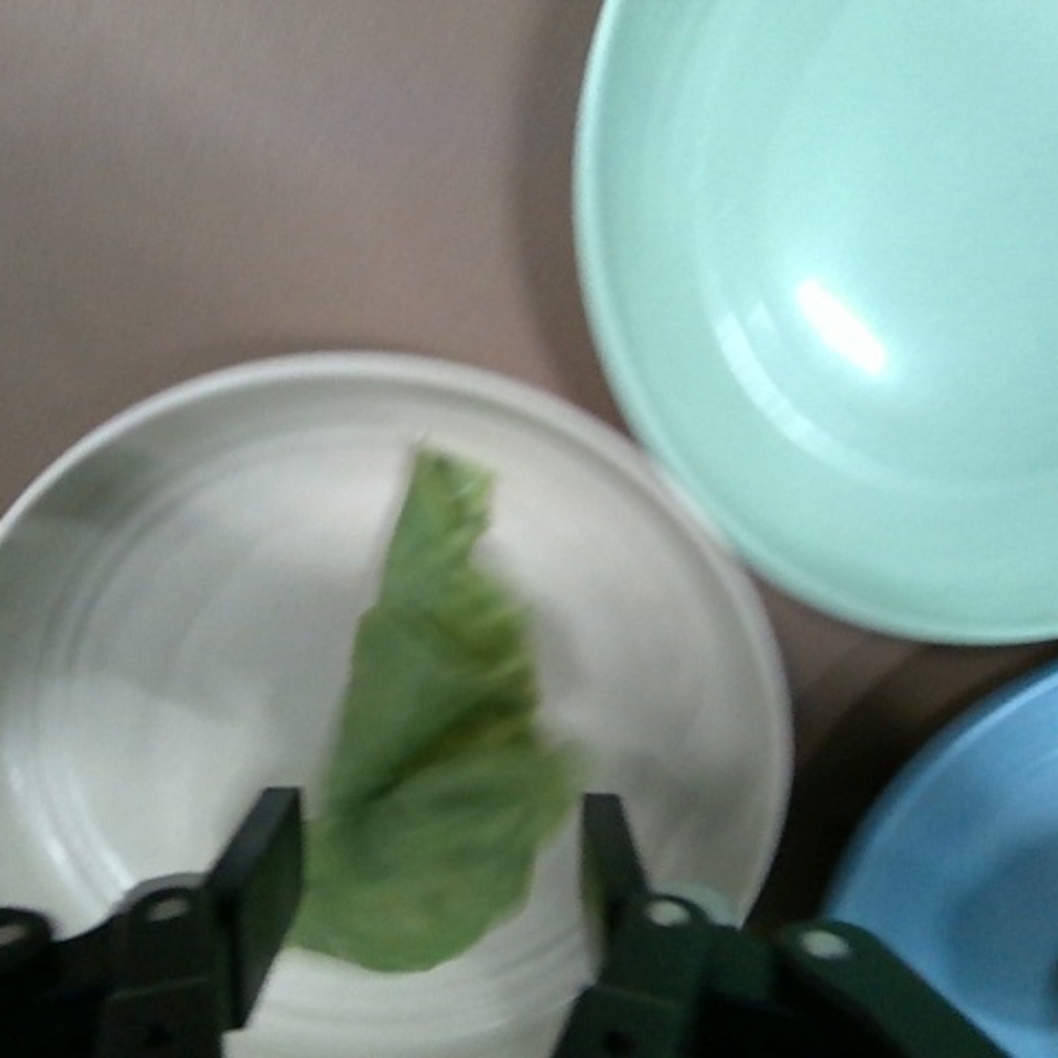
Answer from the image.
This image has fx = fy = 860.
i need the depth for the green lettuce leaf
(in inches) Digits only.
7.8
